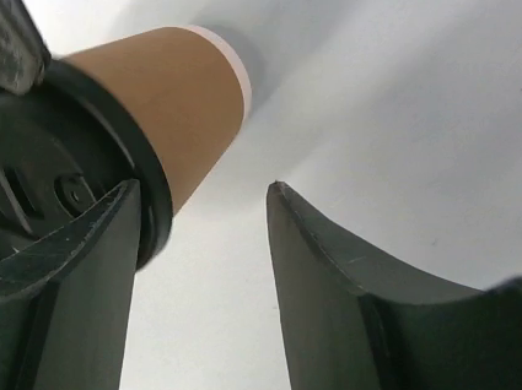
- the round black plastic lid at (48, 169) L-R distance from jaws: 46 millimeters to the left
